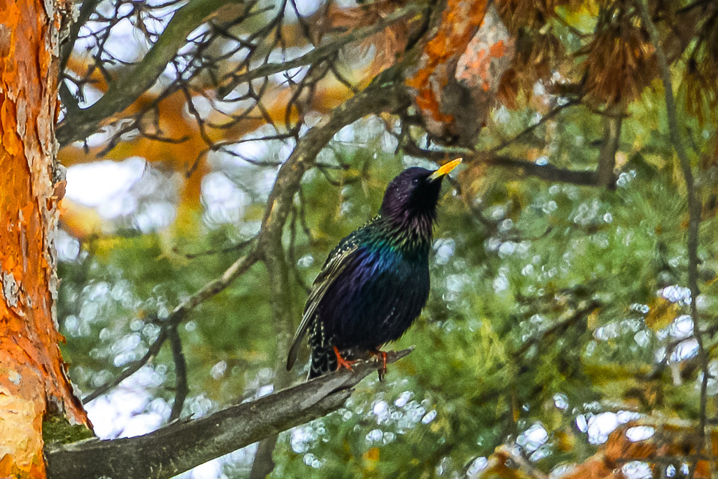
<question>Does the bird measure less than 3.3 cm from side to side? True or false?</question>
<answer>False</answer>
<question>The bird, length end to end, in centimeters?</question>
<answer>19.5</answer>
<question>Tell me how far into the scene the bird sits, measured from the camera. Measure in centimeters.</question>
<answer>87.1</answer>
